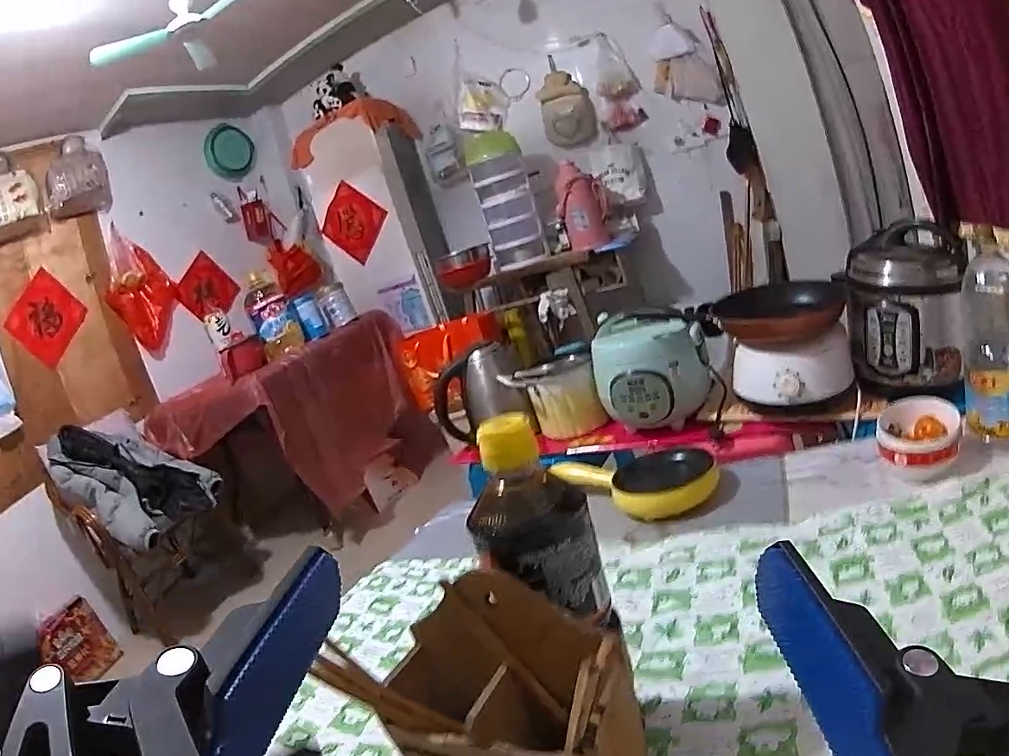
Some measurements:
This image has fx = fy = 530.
Which would be more likely to stick out past the edges of a small coaster if placed on it, the bowl @ (929, 459) or the yellow cap @ (506, 444)?
the bowl
Sliding the yellow pan @ (669, 482) straight sideways out of the frame, which way is the longer trip, right or left?
left
